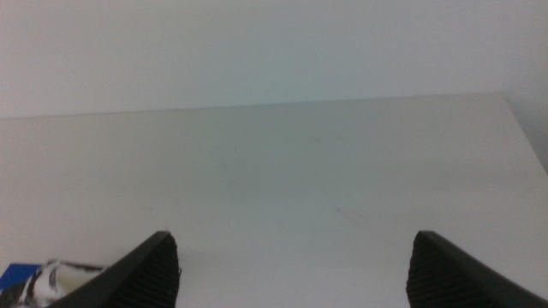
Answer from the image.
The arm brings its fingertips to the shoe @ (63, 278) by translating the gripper 8in left, 7in down and 8in forward.
